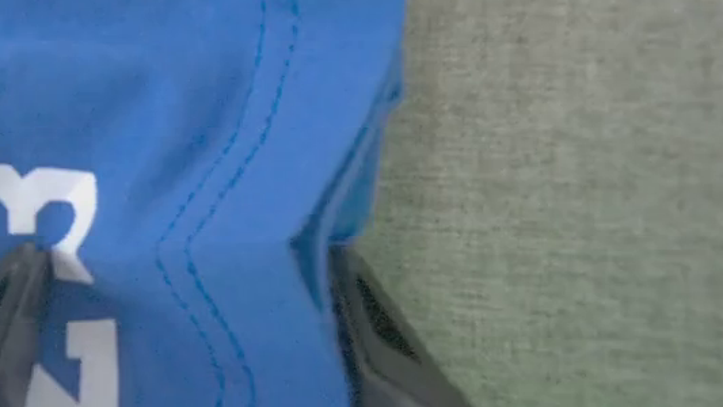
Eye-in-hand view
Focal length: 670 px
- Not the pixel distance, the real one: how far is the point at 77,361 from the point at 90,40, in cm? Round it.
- 5 cm
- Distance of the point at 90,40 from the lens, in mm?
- 100 mm
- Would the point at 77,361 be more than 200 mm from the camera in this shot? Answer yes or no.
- no
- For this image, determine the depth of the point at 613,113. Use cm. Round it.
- 11 cm
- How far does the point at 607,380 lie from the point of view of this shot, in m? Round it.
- 0.10 m
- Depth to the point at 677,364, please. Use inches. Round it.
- 4 in
